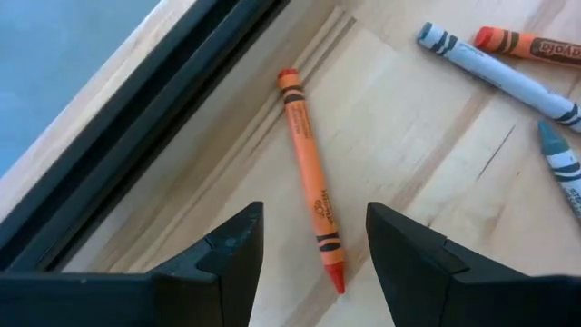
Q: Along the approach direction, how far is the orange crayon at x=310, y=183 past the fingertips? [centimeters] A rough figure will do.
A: Along the gripper's pointing direction, the orange crayon at x=310, y=183 lies ahead of the fingertips by 1 cm.
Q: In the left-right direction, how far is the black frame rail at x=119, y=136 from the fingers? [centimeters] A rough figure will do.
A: The lateral shift required before the jaws line up with the black frame rail at x=119, y=136 is 7 cm to the left.
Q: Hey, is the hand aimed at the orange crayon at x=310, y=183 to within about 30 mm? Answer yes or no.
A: Yes
